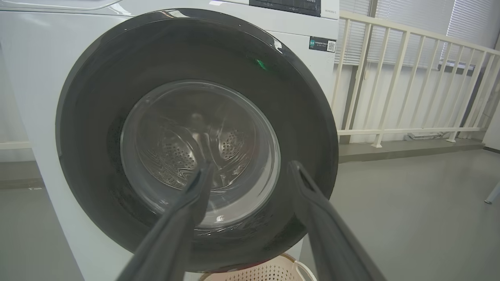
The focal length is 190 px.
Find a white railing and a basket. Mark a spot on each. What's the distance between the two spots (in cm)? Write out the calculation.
White railing: at (417, 114), depth ≈ 166.9 cm
Basket: at (278, 269), depth ≈ 51.6 cm
Difference in the image plane ≈ 152.7 cm
Depth difference = 166.9 - 51.6 = 115.3 cm
Total distance = √(difference in the image plane² + depth difference²) = √(152.7² + 115.3²) = 191.3 cm
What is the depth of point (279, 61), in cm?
25.5
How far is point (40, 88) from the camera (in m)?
0.274
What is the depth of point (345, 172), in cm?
127.2
